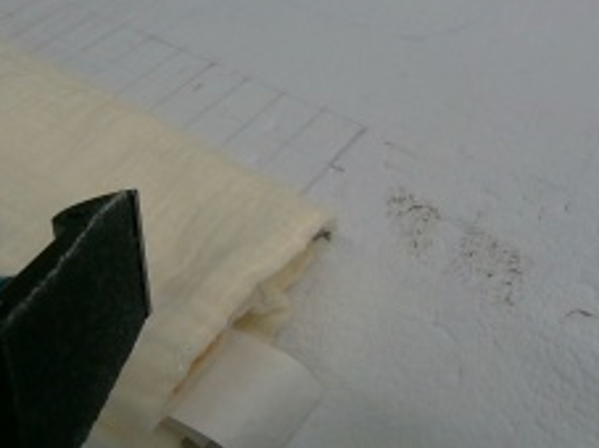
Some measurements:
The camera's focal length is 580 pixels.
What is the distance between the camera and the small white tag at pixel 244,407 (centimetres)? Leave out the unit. 14.6
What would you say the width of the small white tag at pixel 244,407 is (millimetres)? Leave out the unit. 30
